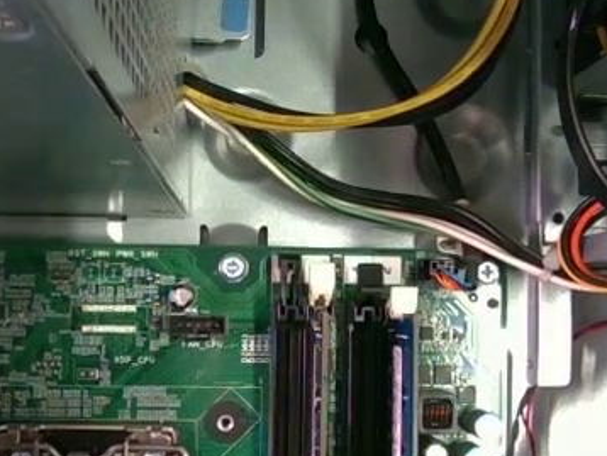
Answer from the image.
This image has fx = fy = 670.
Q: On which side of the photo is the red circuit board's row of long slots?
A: The circuit board is green rather than red, and its long slots are at the bottom, slightly right of centre.
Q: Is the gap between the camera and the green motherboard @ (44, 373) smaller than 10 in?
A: yes
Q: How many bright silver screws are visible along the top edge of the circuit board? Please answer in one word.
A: Two
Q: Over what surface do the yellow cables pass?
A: The yellow cables pass over a grey metal panel.
